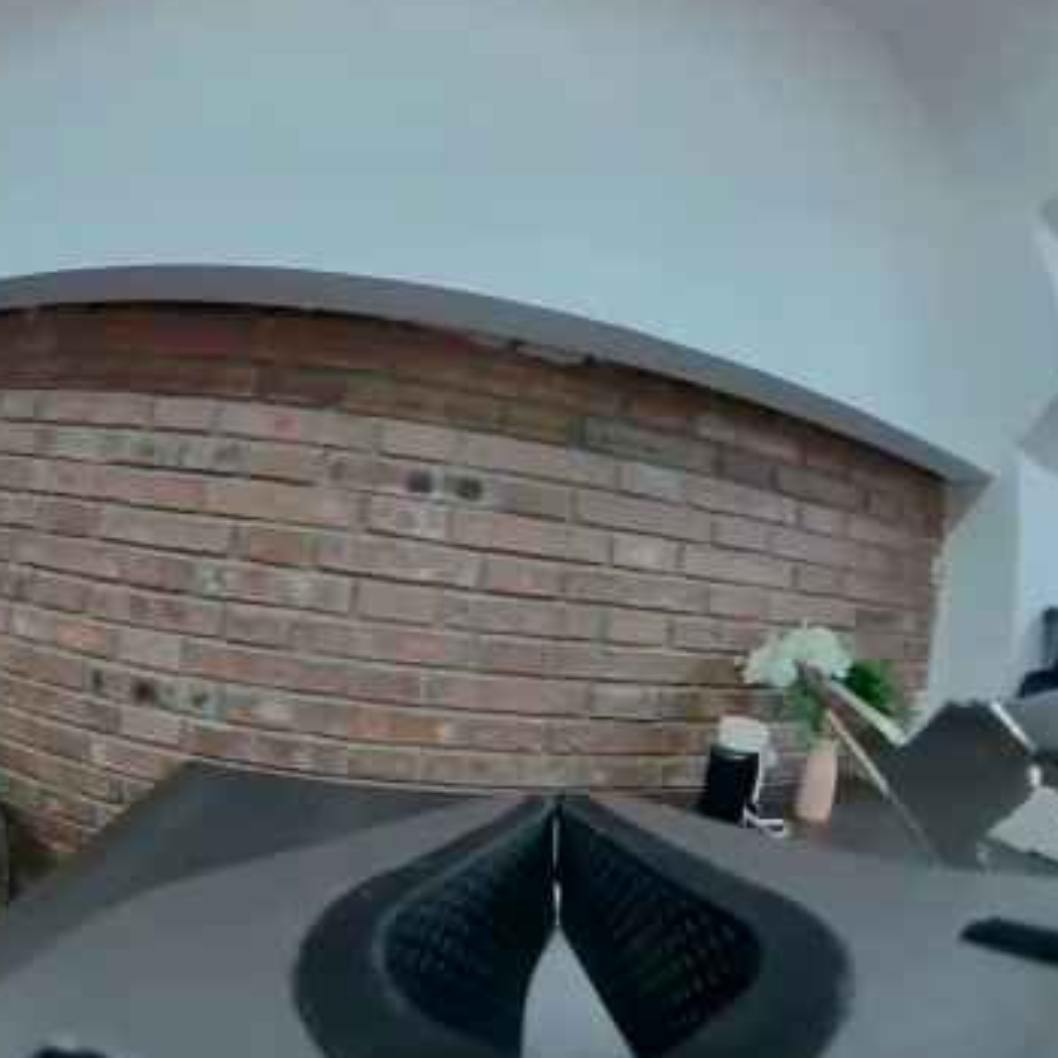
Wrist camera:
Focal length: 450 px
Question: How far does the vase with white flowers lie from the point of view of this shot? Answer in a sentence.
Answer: The z-distance from the camera to the vase with white flowers is 24.3 inches.

